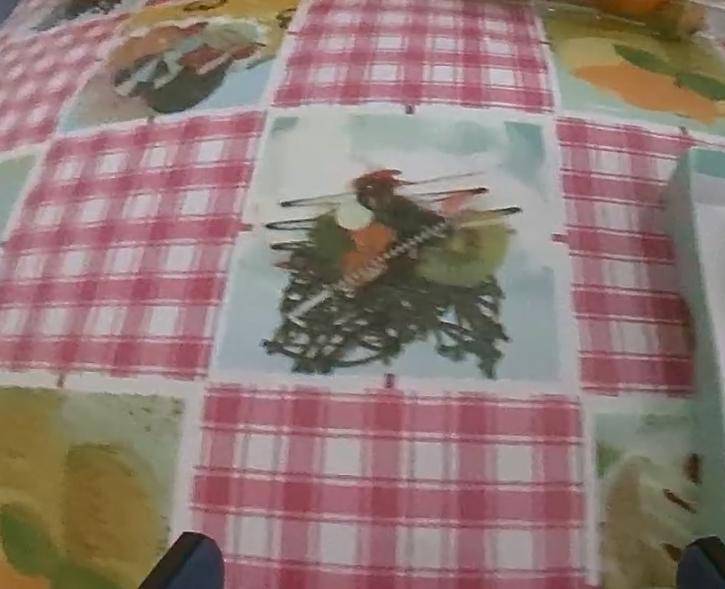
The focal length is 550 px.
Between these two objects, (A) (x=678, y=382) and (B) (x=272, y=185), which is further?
(B) (x=272, y=185)

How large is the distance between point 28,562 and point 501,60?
283mm

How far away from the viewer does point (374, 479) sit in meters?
0.154

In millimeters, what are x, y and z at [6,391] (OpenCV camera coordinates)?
(-142, 31, 180)

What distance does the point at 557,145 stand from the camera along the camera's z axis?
0.686 feet

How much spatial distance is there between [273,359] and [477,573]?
0.092m

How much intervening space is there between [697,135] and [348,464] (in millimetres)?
205

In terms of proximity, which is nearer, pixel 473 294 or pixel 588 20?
pixel 473 294

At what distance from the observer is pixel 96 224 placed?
0.214m

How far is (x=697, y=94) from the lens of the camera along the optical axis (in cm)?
22.3

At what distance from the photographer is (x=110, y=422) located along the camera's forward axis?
0.560 ft

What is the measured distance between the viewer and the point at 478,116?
21.9 centimetres

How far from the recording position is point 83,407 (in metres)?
0.174

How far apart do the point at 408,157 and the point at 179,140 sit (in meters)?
0.103

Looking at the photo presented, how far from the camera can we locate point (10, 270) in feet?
0.686

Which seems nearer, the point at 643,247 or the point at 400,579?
the point at 400,579

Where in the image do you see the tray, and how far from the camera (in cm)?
(690, 250), 15.7 cm

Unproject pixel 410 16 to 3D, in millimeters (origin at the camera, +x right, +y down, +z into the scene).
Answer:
(20, -148, 263)
